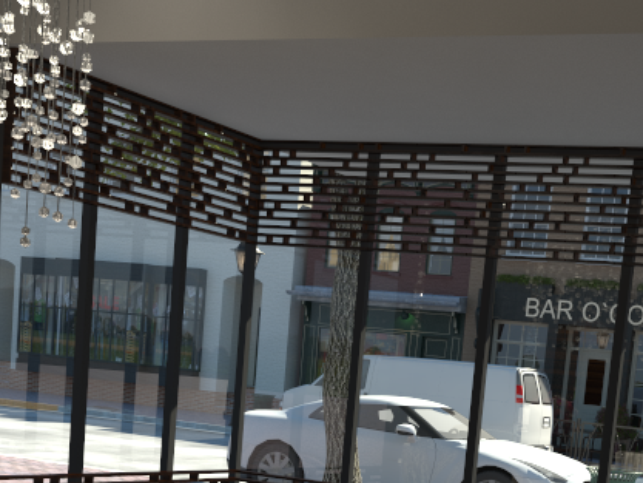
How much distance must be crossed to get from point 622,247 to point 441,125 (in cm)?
124

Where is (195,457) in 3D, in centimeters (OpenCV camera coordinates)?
(-83, 137, 866)

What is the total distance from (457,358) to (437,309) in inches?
13.2

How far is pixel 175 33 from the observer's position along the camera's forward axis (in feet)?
21.8

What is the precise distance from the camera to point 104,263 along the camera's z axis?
7921 mm

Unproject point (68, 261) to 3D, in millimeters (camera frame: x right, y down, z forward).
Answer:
(-1375, 133, 7674)

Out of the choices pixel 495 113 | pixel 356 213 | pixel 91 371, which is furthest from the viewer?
pixel 356 213

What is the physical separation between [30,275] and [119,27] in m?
1.43

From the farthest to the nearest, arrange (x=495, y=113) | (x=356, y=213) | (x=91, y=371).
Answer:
(x=356, y=213) > (x=91, y=371) > (x=495, y=113)

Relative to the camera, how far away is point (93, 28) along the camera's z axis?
22.6ft

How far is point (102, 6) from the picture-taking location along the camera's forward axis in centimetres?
688

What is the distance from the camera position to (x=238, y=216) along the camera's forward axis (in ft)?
29.7

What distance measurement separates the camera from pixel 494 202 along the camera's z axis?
8.22 metres

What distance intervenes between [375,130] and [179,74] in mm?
1368

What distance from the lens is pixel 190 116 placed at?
848 cm

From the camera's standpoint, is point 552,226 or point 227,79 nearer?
point 227,79

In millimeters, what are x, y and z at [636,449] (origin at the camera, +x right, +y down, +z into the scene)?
(1817, 1163, 7582)

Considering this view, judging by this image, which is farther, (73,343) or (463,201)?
(463,201)

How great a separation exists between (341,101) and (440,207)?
115cm

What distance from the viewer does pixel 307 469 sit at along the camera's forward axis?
8.70 m

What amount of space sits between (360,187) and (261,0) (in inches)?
94.5

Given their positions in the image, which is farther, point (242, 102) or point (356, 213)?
point (356, 213)

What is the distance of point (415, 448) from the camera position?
832 cm
